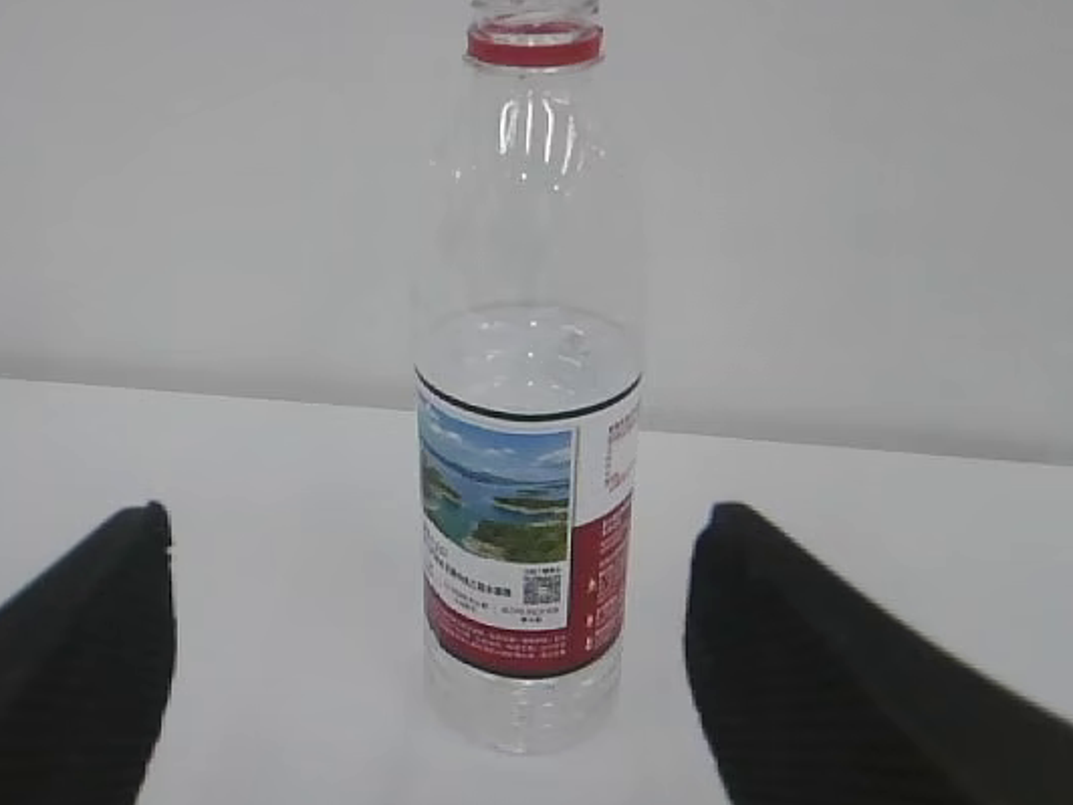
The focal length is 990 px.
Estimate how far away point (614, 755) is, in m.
0.31
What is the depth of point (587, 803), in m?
0.29
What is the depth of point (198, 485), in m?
0.44
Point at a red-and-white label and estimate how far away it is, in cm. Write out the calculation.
Position in the image: (525, 501)
Endpoints: (423, 529), (627, 533)
Size in the image = √((627 - 423)² + (533 - 529)²) = 204 px
Actual size ≈ 5.8 cm
Distance from the camera = focal length · actual size / size in the image = 990 · 5.8 / 204 = 28.1 cm
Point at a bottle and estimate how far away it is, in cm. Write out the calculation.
Position in the image: (531, 245)
Endpoints: (416, 360), (640, 366)
Size in the image = √((640 - 416)² + (366 - 360)²) = 224 px
Actual size ≈ 5.8 cm
Distance from the camera = focal length · actual size / size in the image = 990 · 5.8 / 224 = 25.6 cm
